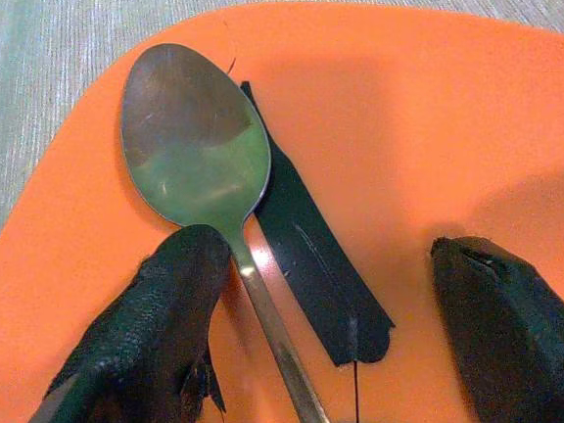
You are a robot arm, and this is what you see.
### What's the depth to the spoon at pixel x=195, y=150 (centimetres)?
11.3 cm

### what is distance between the black strip at pixel x=311, y=272 and the spoon at pixel x=195, y=150
In centimetres, please.
4.7 cm

### What's the range from the camera to the black strip at pixel x=311, y=272 (centimetres)?
10.3 cm

### How much distance separates the camera from point x=355, y=251 (centimetres)?
10.5 cm

### Report the point-to-point distance between point x=504, y=73 and point x=355, y=251. In centimetres, please.
7.3 cm

### Give the depth of point x=328, y=178 relative to the camera. In centimetres, please.
11.5 cm

### From the camera, how far is point x=298, y=334 (centimetres)?
9.8 cm

